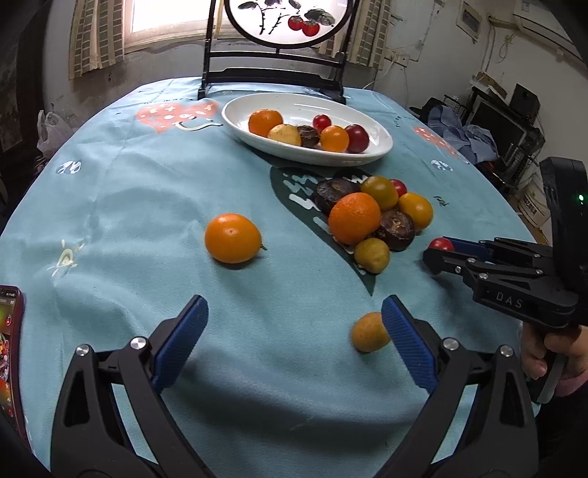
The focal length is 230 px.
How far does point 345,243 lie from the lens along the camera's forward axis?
0.180m

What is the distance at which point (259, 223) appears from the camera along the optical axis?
18.8 centimetres

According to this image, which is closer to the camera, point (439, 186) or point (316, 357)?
point (316, 357)

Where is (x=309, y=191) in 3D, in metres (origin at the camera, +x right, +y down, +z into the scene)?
(0.016, -0.042, 0.227)

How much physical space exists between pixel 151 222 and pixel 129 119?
267 millimetres

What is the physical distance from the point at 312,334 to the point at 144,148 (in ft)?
0.954

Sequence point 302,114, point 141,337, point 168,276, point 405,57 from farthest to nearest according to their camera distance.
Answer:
point 405,57 → point 302,114 → point 168,276 → point 141,337

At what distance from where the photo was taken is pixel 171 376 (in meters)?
0.064

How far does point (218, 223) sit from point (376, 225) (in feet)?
0.389

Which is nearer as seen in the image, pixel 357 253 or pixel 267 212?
pixel 357 253

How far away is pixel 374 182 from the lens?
0.209 metres

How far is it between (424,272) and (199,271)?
0.619 ft

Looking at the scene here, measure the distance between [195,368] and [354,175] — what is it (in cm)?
25.7

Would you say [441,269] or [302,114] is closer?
[441,269]

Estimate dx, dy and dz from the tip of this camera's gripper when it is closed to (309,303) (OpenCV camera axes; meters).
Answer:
(0.010, 0.013, 0.016)

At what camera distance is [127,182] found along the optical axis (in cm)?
18.9

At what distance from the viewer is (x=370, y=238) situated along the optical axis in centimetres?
17.2

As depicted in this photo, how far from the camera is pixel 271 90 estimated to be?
49.3 centimetres

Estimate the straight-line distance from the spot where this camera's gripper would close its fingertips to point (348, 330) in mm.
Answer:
48

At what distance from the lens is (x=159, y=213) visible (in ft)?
0.571

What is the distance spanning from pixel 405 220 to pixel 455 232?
0.103m

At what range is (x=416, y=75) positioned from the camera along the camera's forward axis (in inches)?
40.44

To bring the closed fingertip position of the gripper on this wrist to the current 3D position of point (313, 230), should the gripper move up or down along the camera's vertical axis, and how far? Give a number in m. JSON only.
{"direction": "up", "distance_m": 0.037}

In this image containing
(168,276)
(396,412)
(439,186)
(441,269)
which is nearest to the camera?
(396,412)

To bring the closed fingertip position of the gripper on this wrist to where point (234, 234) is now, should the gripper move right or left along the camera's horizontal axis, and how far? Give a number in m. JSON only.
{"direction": "left", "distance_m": 0.038}

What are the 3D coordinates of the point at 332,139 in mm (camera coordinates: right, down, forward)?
(47, -113, 255)

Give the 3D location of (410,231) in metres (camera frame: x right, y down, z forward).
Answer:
(0.107, -0.002, 0.187)
